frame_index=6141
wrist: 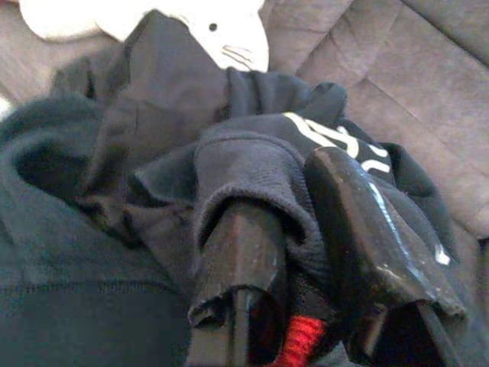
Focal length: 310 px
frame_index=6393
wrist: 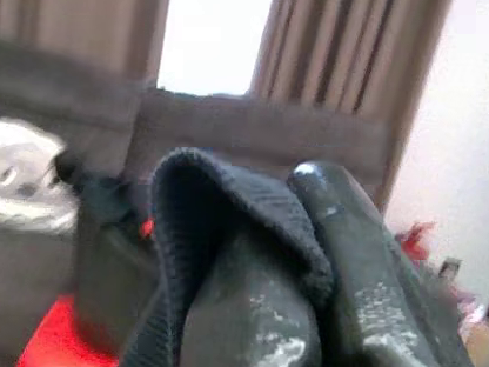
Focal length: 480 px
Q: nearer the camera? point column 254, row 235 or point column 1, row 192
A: point column 254, row 235
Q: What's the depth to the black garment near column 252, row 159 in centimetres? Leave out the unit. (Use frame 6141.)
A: 8.6
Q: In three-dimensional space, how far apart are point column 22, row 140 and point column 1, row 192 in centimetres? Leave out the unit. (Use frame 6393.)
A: 21.9
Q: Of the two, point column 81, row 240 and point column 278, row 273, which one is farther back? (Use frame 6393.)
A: point column 81, row 240
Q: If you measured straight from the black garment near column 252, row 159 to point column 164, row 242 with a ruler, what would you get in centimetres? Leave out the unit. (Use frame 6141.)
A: 5.0
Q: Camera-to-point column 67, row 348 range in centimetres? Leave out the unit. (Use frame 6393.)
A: 84.6
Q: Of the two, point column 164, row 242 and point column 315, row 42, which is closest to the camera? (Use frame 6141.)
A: point column 164, row 242
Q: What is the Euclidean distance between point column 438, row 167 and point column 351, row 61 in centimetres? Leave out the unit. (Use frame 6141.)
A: 34.1
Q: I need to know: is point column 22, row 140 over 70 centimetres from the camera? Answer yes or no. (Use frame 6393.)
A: yes
